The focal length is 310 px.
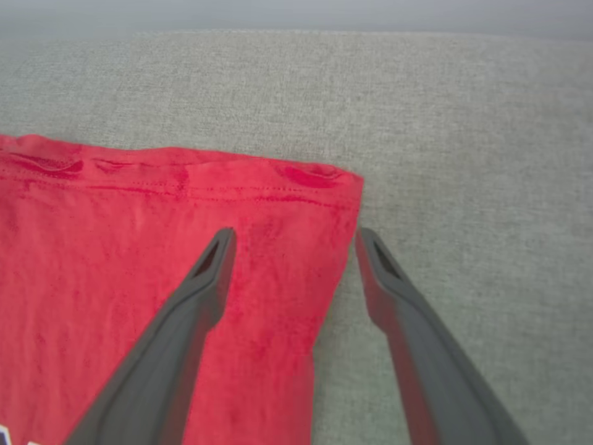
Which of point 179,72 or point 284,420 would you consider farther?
point 179,72

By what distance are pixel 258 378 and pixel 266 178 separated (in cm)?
9.5

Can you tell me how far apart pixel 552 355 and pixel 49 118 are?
0.309 m

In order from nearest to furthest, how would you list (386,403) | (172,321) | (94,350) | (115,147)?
(172,321) → (386,403) → (94,350) → (115,147)

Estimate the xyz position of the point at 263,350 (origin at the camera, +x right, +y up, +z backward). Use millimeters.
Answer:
(-15, -59, -138)

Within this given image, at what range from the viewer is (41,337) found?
0.500 ft

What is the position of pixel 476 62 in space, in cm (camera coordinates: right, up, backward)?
(10.2, 9.1, -16.8)

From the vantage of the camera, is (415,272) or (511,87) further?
(511,87)

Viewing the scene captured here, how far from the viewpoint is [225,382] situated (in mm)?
137

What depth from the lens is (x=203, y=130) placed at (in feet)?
0.572

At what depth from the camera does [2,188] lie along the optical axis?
174 millimetres

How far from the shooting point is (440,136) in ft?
0.514

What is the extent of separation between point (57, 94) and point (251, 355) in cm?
21.6

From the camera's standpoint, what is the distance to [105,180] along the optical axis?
171 millimetres

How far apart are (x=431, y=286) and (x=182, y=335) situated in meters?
0.111

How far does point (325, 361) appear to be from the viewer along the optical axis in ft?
0.443

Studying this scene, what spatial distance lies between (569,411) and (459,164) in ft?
0.381

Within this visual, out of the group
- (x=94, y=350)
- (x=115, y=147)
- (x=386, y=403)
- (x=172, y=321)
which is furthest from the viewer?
(x=115, y=147)

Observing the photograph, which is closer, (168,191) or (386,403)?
(386,403)

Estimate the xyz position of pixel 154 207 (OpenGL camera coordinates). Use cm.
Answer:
(-7.8, 0.8, -16.3)

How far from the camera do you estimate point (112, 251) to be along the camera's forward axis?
0.524 ft

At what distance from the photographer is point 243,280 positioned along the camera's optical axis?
0.474ft

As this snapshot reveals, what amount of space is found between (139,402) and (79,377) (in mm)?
130
